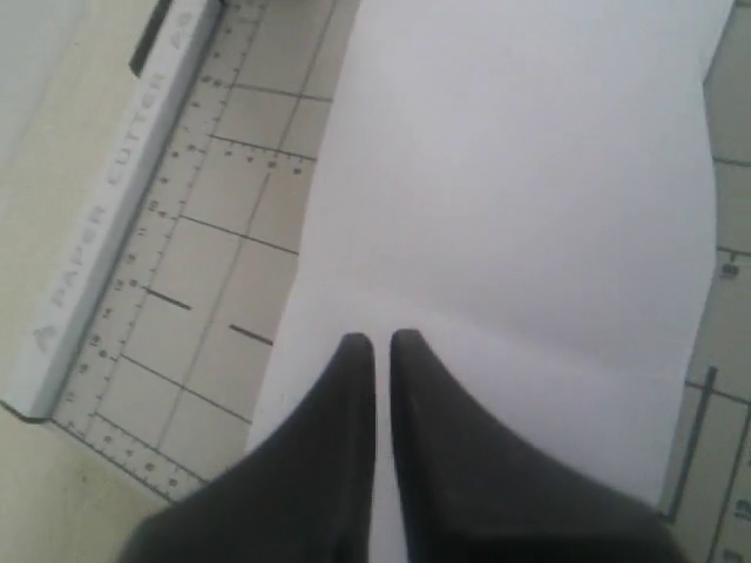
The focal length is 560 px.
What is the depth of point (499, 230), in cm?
15.2
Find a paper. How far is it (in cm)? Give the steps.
Position in the image: (512, 202)
Opposite edges: (304, 230), (697, 323)
Apparent size = √((697 − 304)² + (323 − 230)²) = 404 px
Actual size ≈ 10.8 cm
Distance = focal length × actual size / apparent size = 560 × 10.8 / 404 = 15.0 cm
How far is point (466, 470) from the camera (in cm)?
7.0
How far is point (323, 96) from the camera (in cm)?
19.0
